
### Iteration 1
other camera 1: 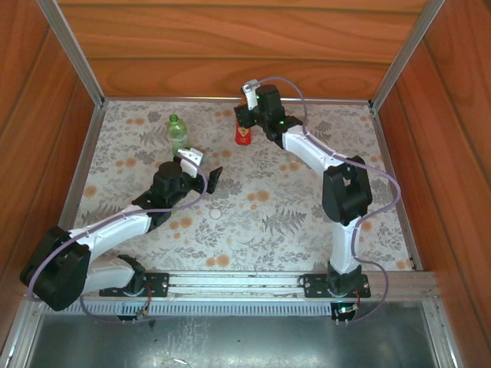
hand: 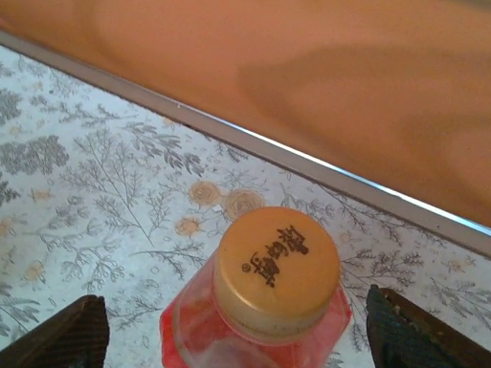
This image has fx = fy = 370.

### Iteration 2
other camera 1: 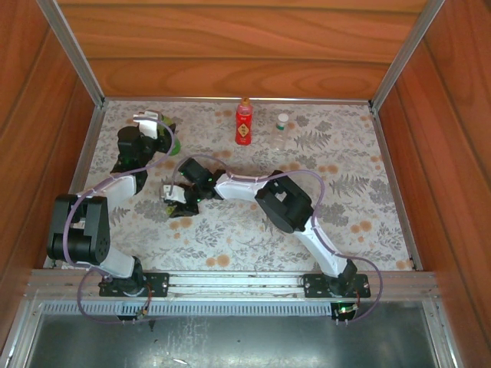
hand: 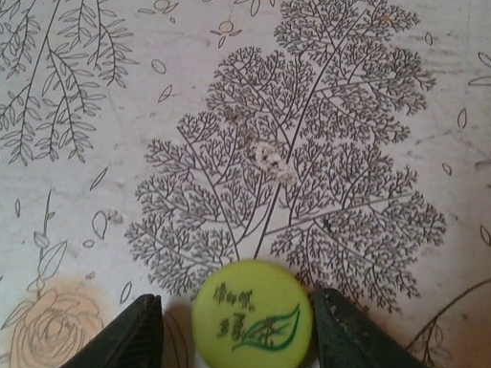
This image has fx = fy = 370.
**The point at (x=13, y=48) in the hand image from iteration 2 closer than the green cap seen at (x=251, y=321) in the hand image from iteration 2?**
No

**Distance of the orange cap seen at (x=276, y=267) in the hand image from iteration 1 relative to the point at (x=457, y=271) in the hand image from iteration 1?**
Somewhere around 30.6 cm.

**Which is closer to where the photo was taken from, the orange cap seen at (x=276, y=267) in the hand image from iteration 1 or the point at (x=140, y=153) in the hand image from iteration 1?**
The orange cap seen at (x=276, y=267) in the hand image from iteration 1 is closer to the camera.

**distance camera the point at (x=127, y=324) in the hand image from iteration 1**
Roughly 28.2 cm.

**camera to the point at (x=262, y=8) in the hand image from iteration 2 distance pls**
That's 14.1 cm.

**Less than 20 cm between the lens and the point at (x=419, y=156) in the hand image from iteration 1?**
No

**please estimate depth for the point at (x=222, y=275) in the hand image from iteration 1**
Close to 8.4 cm.

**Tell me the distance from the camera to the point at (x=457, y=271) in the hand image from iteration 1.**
I'd say 32.8 cm.

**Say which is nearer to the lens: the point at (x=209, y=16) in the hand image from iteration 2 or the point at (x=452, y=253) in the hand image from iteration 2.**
The point at (x=452, y=253) in the hand image from iteration 2, by the look of it.

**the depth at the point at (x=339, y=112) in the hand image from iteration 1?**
Approximately 36.3 cm.

